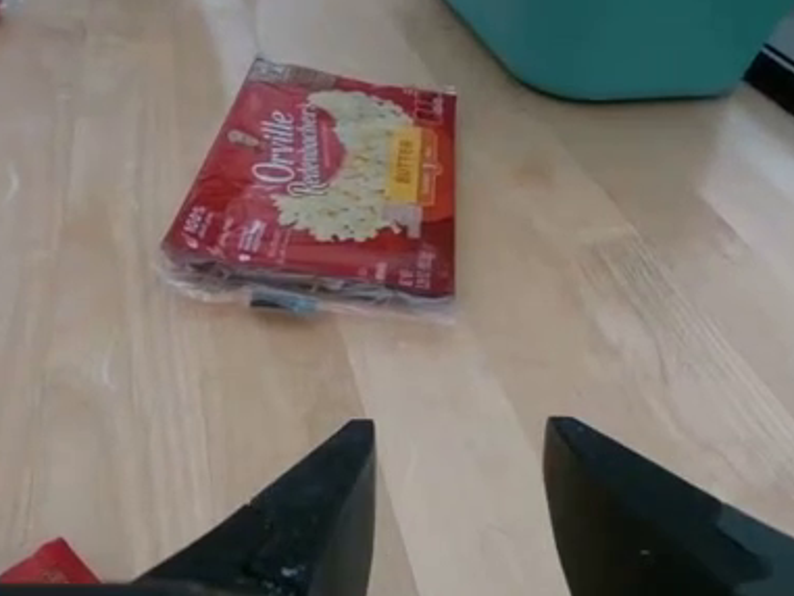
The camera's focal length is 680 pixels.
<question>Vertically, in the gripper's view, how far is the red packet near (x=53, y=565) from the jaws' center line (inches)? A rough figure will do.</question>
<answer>2 inches down</answer>
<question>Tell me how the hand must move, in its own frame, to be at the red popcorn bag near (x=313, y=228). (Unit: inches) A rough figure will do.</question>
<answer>2 inches left; 0 inches up; 6 inches forward</answer>
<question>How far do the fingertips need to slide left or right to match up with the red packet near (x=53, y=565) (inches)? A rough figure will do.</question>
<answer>4 inches left</answer>
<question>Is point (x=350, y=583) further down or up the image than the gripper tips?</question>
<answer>down</answer>
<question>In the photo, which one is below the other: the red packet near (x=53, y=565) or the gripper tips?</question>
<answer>the red packet near (x=53, y=565)</answer>
